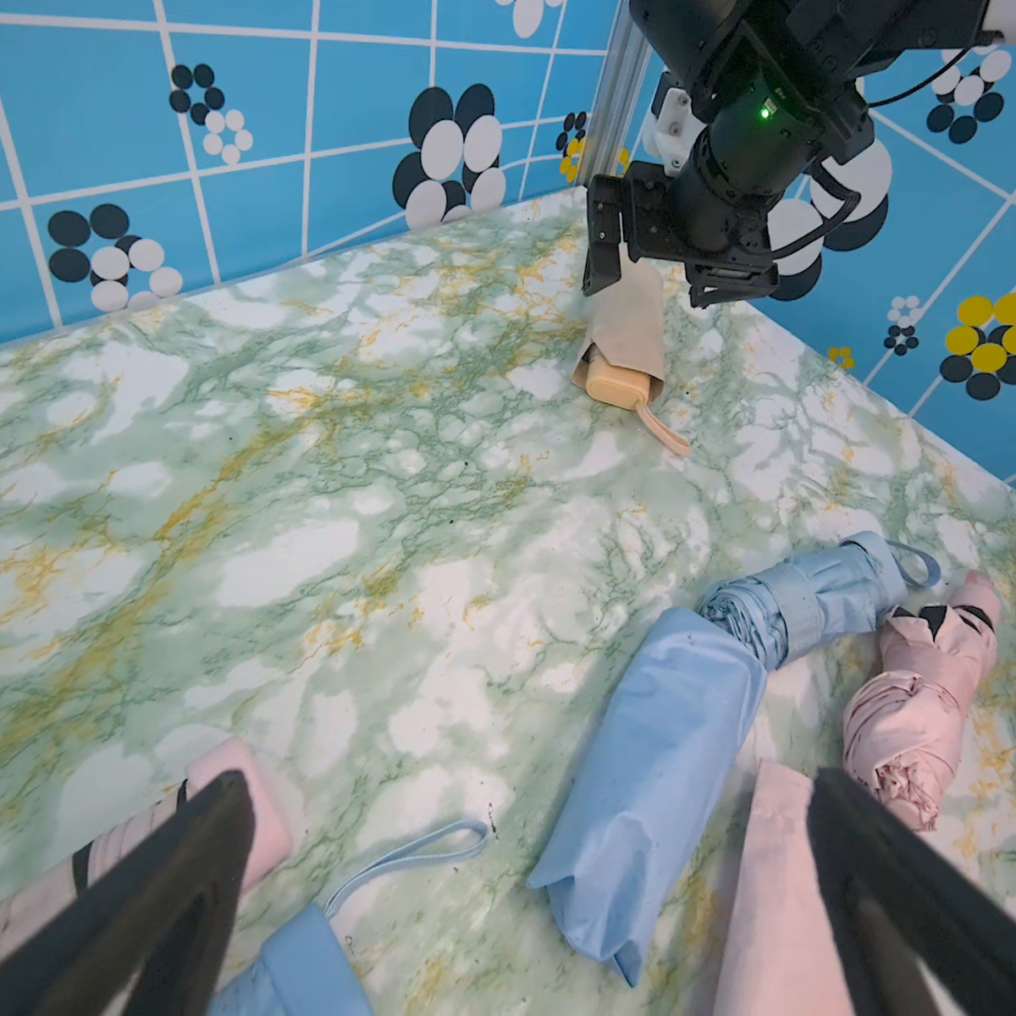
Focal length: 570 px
From end to end, how long is the smooth pale blue fabric sleeve at <681, 710>? In metres, please. No need to be exact. Return JSON. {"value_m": 0.17}
What does the smooth pale blue fabric sleeve at <681, 710> measure across? In metres, please. No need to be exact. Return JSON. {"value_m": 0.06}
